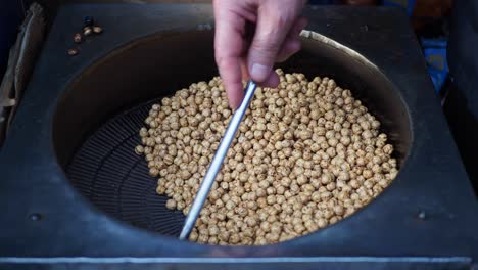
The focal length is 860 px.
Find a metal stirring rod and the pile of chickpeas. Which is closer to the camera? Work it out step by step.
Metal stirring rod: pixel (217, 161), depth ≈ 77.3 cm
Pile of chickpeas: pixel (268, 158), depth ≈ 91.5 cm
Comparison: 77.3 < 91.5
Answer: metal stirring rod
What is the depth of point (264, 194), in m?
0.882
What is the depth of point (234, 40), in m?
0.761
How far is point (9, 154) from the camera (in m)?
0.816
